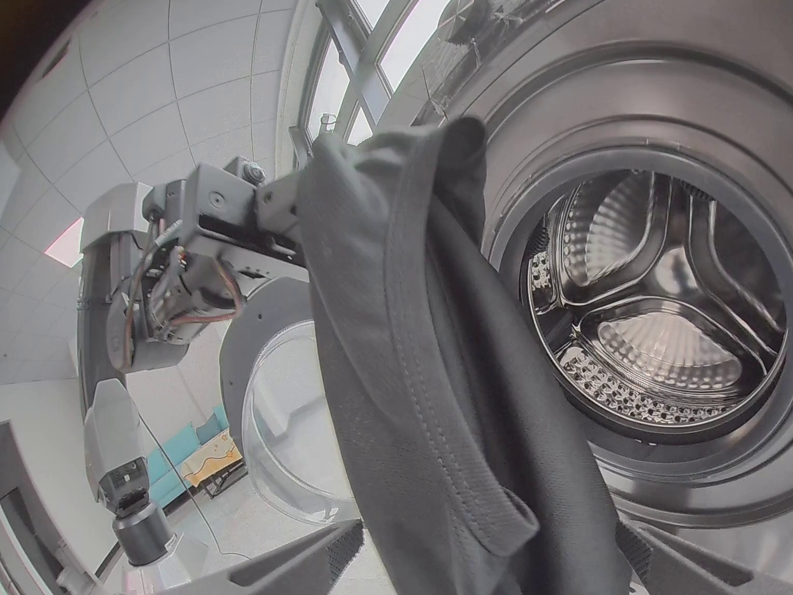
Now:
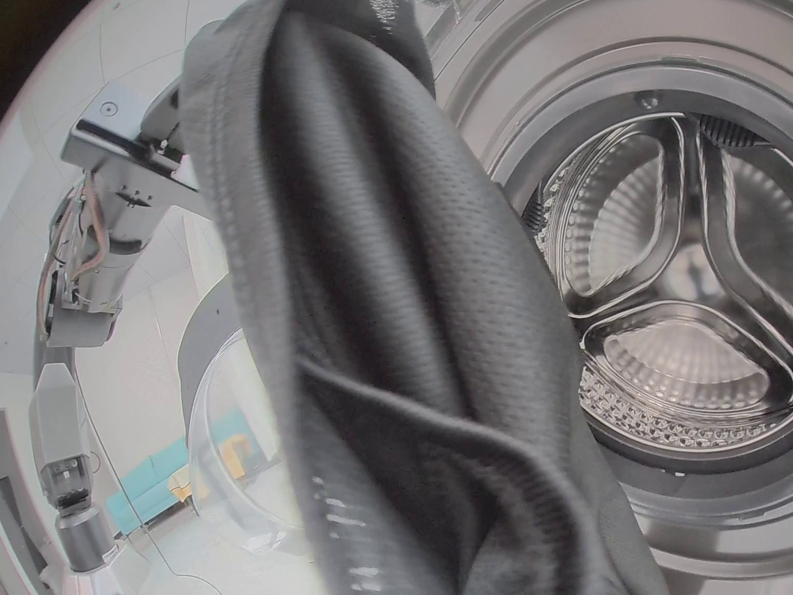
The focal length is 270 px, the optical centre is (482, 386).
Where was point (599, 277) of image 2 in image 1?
[595, 272]
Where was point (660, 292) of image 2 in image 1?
[648, 286]
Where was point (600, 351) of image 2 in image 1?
[595, 335]
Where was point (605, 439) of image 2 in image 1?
[596, 416]
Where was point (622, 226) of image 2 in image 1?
[615, 228]
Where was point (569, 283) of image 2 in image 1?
[568, 273]
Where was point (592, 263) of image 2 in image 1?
[589, 261]
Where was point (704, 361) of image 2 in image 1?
[687, 346]
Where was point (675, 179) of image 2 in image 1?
[664, 189]
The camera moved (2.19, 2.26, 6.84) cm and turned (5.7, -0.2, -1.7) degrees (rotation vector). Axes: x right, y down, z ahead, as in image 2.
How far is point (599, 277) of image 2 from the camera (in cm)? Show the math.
Match in image 1: (595, 272)
Lens distortion: too large to triangulate
Depth: about 43.9 cm
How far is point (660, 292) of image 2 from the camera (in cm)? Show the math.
Match in image 1: (648, 286)
Lens distortion: too large to triangulate
Depth: about 35.8 cm
